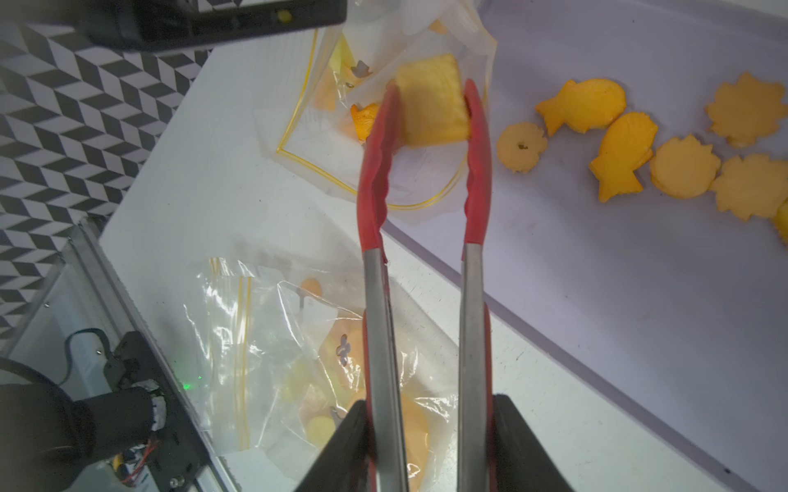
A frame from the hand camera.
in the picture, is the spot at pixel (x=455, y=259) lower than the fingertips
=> no
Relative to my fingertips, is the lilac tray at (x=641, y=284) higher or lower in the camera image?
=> higher
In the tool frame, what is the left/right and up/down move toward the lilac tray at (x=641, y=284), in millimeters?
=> 165 right and 20 down
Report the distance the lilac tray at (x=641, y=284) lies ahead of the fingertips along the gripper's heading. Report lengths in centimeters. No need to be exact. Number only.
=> 11
